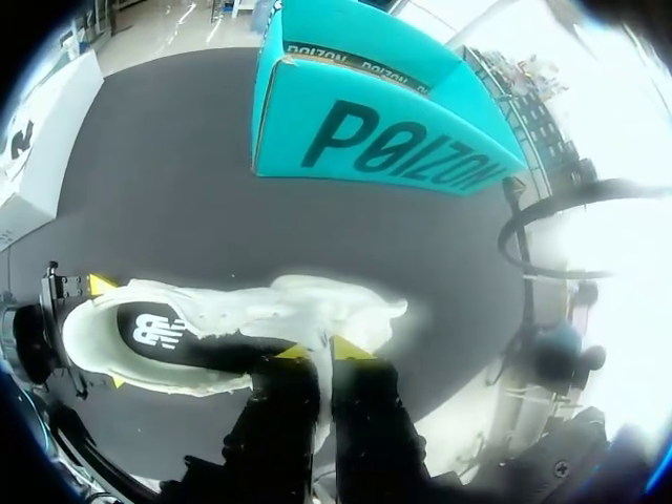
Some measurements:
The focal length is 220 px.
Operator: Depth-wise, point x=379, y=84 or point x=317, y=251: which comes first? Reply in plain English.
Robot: Point x=379, y=84 is closer.
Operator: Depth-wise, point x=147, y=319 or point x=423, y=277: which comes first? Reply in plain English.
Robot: Point x=147, y=319 is closer.
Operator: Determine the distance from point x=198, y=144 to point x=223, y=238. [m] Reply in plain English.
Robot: approx 0.129 m
